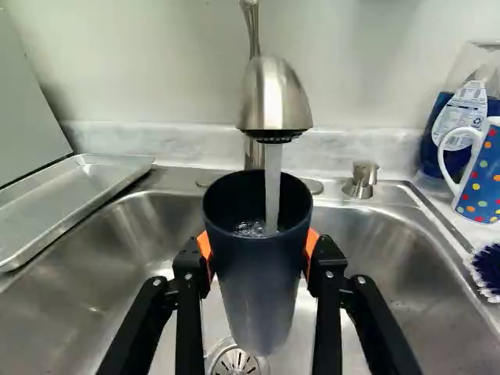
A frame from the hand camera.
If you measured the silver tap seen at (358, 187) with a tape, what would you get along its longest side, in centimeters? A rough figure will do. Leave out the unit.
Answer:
7
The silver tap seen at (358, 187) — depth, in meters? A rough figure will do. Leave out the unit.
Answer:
0.34
